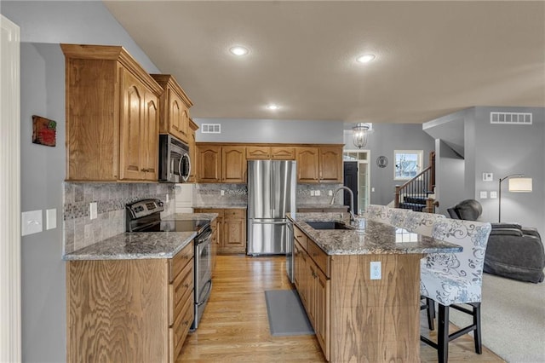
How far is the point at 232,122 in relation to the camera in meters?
5.49

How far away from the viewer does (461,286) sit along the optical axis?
1912 millimetres

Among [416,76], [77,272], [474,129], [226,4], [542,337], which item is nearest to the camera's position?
[77,272]

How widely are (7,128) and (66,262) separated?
84 centimetres

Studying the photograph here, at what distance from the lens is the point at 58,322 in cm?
157

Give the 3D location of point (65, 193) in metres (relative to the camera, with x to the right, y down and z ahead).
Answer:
(-1.30, 0.08, 1.66)

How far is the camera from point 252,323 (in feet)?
8.32

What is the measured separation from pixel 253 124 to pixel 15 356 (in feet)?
15.6

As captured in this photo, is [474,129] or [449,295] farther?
[474,129]

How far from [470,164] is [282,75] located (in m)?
3.95

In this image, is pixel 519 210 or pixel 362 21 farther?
pixel 519 210

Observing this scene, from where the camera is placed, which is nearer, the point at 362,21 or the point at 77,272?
the point at 77,272

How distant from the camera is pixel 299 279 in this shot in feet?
9.41

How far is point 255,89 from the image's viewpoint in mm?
3740

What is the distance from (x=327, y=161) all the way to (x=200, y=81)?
296 cm

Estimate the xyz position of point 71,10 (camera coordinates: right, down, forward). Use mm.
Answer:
(-1297, -1099, 1705)

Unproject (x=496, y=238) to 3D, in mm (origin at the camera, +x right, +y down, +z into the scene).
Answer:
(3060, 772, 3611)

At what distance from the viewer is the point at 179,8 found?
2.01 metres

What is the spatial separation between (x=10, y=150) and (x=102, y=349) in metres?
1.27

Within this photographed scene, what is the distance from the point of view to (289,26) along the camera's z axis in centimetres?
224

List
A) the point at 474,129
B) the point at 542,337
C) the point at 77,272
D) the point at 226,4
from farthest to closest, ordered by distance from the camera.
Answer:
the point at 474,129 → the point at 542,337 → the point at 226,4 → the point at 77,272

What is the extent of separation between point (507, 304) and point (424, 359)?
1.67 metres

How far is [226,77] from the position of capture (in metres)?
3.36
